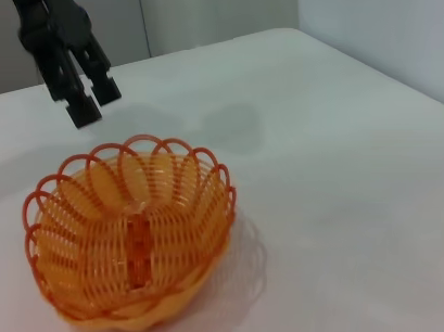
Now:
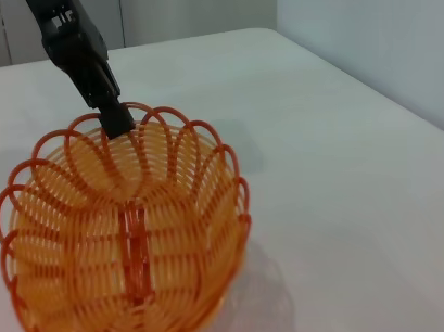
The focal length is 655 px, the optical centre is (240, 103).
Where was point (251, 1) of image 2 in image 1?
[271, 0]
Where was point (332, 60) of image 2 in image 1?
[357, 55]
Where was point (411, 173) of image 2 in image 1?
out of view
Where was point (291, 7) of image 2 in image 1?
[311, 4]
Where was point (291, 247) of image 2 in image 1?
[326, 256]
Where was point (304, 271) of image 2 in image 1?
[341, 281]
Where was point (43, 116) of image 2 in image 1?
[69, 133]
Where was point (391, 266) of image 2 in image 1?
[431, 270]
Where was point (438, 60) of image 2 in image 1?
out of view
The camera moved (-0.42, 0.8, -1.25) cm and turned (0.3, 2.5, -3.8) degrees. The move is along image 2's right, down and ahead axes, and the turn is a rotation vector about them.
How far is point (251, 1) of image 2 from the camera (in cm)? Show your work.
Same point in image 1: (271, 0)
Lens distortion: small
With the camera's turn undone = (271, 0) rotated by (-0.3, -2.5, 3.8) degrees = (249, 5)
Parallax in y = 5 − 1 = 4 px, too small to triangulate
Depth ≈ 106.0 cm
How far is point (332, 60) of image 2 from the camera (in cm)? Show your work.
Same point in image 1: (357, 55)
Lens distortion: small
With the camera's turn undone = (357, 55) rotated by (-0.3, -2.5, 3.8) degrees = (330, 66)
Parallax in y = 66 − 60 = 6 px, too small to triangulate
Depth ≈ 79.6 cm
